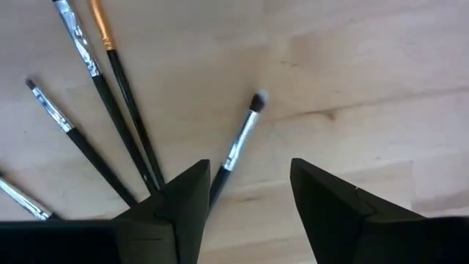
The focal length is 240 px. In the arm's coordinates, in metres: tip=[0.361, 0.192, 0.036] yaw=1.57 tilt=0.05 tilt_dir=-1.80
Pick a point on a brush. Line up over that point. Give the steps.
Brush: pixel (259, 99)
Where the gripper would land: (253, 134)
Gap right in the image ≈ 0.003 m
Gap up in the image ≈ 0.023 m
Image right, in the arm's axes = (cos(yaw), sin(yaw)) = (cos(1.57), sin(1.57)) = (0.001, 1.000)
Image up, in the arm's axes = (-sin(yaw), cos(yaw)) = (-1.000, 0.001)
Move = gap right × image right + gap up × image up = 0.003 × (0.001, 1.000) + 0.023 × (-1.000, 0.001) = (-0.023, 0.003) m
Goal = tip + move = (0.361, 0.192) + (-0.023, 0.003) = (0.338, 0.195) m
Length of the move = √((-0.023)² + 0.003²) = 0.023 m
Lined up to begin with (within 0.02 m)? 0.023 ≥ 0.02, so no
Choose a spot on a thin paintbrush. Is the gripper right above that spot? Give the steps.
Thin paintbrush: pixel (108, 42)
Where the gripper would land: (253, 134)
Gap right in the image ≈ -0.083 m
Gap up in the image ≈ 0.056 m
Image right, in the arm's axes = (cos(yaw), sin(yaw)) = (cos(1.57), sin(1.57)) = (0.001, 1.000)
Image up, in the arm's axes = (-sin(yaw), cos(yaw)) = (-1.000, 0.001)
Move = gap right × image right + gap up × image up = -0.083 × (0.001, 1.000) + 0.056 × (-1.000, 0.001) = (-0.056, -0.083) m
Goal = tip + move = (0.361, 0.192) + (-0.056, -0.083) = (0.305, 0.109) m
Length of the move = √((-0.056)² + (-0.083)²) = 0.100 m
Lined up (within 0.02 m)? 0.100 ≥ 0.02, so no
